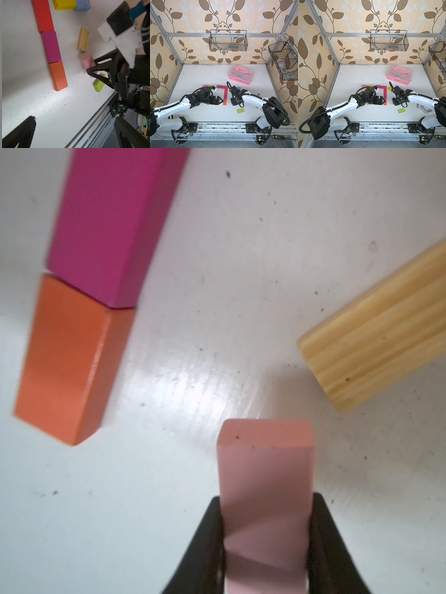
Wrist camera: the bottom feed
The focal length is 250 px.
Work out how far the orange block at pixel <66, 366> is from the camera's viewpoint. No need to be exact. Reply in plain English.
Along the camera's viewing axis, the orange block at pixel <66, 366> is 10 cm out.

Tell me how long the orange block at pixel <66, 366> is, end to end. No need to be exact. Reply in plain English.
Lengthwise, the orange block at pixel <66, 366> comes in at around 6 cm.

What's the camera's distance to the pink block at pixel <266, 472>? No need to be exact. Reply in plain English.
The estimated depth of the pink block at pixel <266, 472> from the camera is 8 cm.

